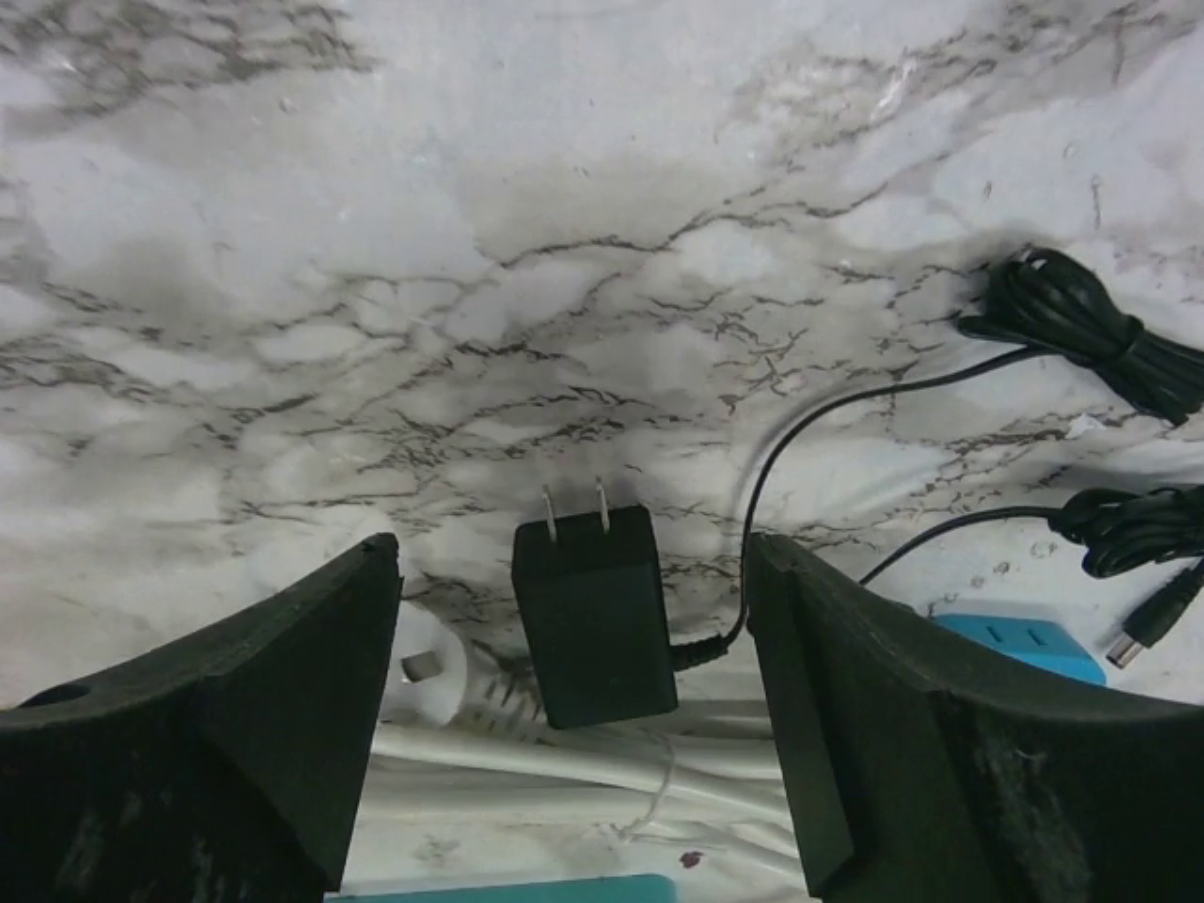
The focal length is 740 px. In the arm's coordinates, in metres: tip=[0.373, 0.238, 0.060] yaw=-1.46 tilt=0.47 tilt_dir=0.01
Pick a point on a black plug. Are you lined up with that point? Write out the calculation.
Black plug: pixel (584, 569)
Going straight down, the gripper lands at: (576, 470)
Error right in the image ≈ 0.001 m
Error up in the image ≈ -0.015 m
Image right, in the arm's axes = (cos(yaw), sin(yaw)) = (cos(-1.46), sin(-1.46)) = (0.111, -0.994)
Image up, in the arm's axes = (-sin(yaw), cos(yaw)) = (0.994, 0.111)
Move = error right × image right + error up × image up = 0.001 × (0.111, -0.994) + (-0.015) × (0.994, 0.111) = (-0.015, -0.003) m
New position = tip + move = (0.373, 0.238) + (-0.015, -0.003) = (0.358, 0.235) m
Length of the move = √((-0.015)² + (-0.003)²) = 0.015 m
Lined up (within 0.02 m)? 0.015 < 0.02, so yes
